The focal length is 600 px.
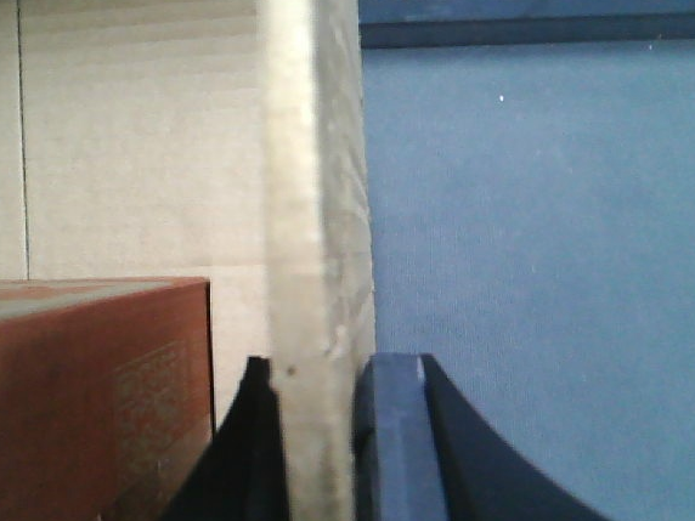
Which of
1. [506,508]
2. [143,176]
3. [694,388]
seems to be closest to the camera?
[506,508]

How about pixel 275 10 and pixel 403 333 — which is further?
pixel 403 333

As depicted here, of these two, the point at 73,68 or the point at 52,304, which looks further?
the point at 73,68

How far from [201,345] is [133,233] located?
0.214 ft

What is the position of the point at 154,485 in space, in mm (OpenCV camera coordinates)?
(-66, 77, 210)

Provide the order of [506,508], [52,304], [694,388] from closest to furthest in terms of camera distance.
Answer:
[506,508] < [52,304] < [694,388]

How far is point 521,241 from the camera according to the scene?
582mm

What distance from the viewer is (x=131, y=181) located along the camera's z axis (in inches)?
10.53

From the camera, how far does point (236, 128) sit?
0.881ft

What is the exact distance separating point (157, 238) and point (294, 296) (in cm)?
20.9

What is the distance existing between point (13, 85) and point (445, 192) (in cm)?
41.8

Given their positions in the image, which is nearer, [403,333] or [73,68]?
[73,68]

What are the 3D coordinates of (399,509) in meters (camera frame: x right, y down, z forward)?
(0.006, 0.030, 0.074)

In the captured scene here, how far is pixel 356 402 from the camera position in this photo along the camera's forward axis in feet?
0.311

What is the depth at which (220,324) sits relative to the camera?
10.24 inches

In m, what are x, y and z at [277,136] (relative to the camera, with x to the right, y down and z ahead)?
(-0.008, -0.015, 0.071)

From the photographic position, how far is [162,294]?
19.7 centimetres

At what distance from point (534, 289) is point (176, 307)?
1.353ft

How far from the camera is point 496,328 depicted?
54.0cm

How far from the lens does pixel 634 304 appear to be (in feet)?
1.768

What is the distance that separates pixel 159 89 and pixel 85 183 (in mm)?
54

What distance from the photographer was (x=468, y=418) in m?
0.090

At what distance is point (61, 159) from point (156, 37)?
0.070 meters
